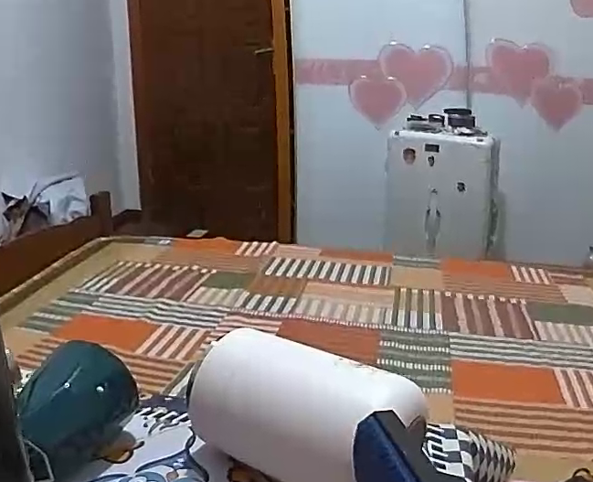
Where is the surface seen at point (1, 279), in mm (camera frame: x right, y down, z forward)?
(-623, 79, 1082)

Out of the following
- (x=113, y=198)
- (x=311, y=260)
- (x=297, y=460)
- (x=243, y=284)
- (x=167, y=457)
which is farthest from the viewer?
(x=113, y=198)

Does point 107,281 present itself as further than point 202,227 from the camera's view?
No

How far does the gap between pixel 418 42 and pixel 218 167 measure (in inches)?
52.17

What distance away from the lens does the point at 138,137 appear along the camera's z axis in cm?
300.4

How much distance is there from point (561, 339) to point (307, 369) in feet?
2.75

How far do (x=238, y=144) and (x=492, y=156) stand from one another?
148.7 cm

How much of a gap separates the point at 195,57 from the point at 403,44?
47.85 inches

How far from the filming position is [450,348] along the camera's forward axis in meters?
0.94

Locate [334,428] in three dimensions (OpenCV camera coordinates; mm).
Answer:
(23, 98, 288)

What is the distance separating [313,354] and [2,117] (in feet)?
6.72

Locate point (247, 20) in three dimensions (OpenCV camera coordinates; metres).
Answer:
(-0.208, -1.120, 2.729)

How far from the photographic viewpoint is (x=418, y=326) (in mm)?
1028

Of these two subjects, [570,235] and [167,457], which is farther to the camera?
[570,235]

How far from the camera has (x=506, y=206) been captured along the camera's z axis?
217.9 centimetres

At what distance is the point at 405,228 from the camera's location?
191.2cm

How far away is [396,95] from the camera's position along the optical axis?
2.15m

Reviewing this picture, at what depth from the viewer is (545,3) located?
1.93 m

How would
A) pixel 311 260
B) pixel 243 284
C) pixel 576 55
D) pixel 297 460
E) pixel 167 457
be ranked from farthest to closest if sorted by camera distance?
1. pixel 576 55
2. pixel 311 260
3. pixel 243 284
4. pixel 167 457
5. pixel 297 460

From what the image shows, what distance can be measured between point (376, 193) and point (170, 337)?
1464 mm

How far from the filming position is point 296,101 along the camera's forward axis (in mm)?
2230

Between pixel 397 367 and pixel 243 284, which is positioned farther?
pixel 243 284

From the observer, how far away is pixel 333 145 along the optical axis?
225.1 cm
